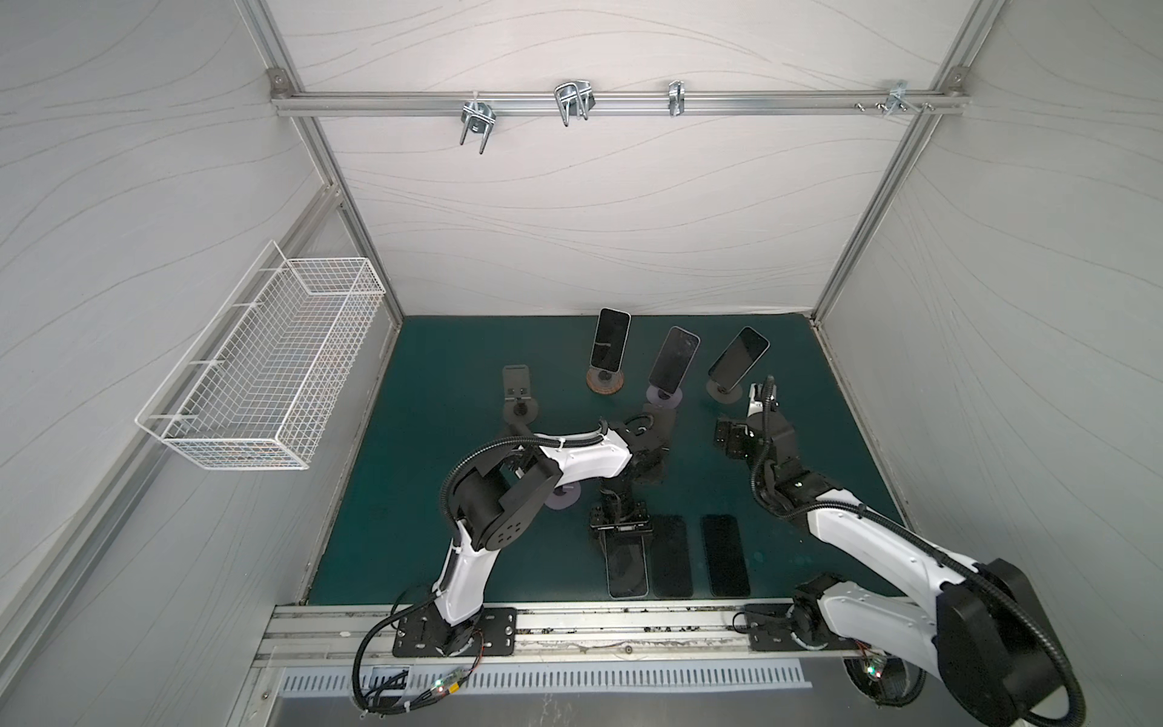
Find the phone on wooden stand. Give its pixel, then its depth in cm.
(616, 322), 100.8 cm
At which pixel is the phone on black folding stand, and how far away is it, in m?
(727, 569), 0.816 m
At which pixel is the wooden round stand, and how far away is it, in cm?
(603, 383), 110.1 cm
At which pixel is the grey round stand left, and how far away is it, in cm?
(520, 409), 105.8 cm
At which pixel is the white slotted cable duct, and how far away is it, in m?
(703, 676), 0.714 m
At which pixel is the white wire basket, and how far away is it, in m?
(259, 381), 0.701 m
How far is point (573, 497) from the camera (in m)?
0.902
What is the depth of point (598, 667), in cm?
72.4
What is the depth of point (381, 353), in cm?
119.7
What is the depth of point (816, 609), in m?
0.657
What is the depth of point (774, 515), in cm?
62.4
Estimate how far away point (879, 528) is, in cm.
53.0
